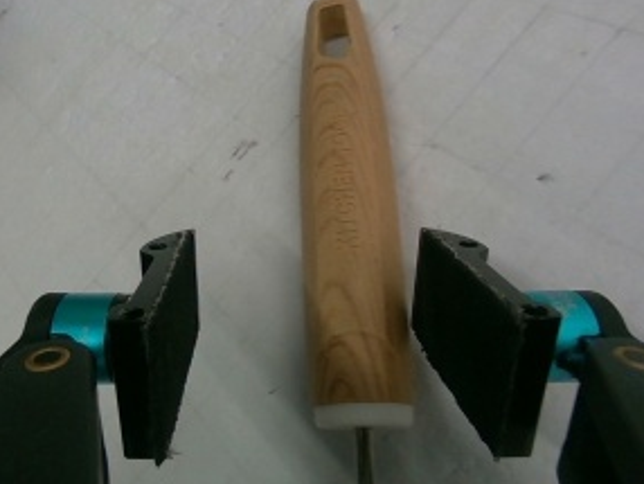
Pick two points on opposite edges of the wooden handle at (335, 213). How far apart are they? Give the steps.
Real span ~ 2.2 cm
Opposite edges: (302, 216), (394, 208)
Apparent span = sqrt((394 - 302)**2 + (216 - 208)**2) = 92 px
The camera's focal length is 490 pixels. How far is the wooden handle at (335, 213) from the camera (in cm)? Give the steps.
Distance from the camera = focal length * real span / apparent span = 490 * 2.2 / 92 = 11.7 cm
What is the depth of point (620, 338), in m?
0.069
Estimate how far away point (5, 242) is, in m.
0.188
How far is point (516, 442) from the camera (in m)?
0.070
